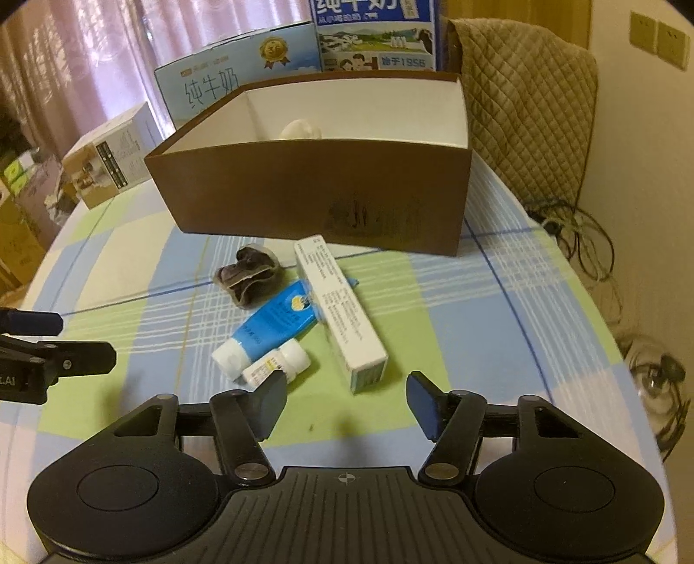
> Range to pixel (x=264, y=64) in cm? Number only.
42.2
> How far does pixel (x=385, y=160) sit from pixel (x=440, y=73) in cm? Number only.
24.9
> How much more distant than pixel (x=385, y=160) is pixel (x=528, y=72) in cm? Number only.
25.5
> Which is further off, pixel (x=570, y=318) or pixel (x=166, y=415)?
pixel (x=570, y=318)
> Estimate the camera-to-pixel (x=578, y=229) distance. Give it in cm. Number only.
71.5
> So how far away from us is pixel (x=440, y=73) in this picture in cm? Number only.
35.3
